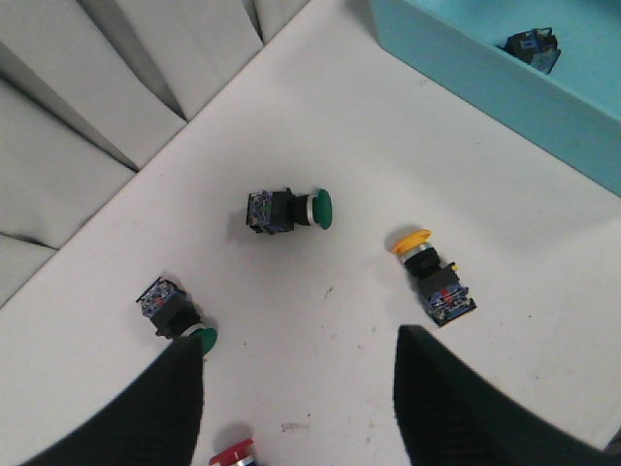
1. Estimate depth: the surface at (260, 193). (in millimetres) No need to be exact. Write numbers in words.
Four hundred fifty-one millimetres
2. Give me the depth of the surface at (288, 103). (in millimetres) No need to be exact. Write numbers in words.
Five hundred fifteen millimetres
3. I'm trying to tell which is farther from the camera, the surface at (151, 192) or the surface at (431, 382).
The surface at (151, 192)
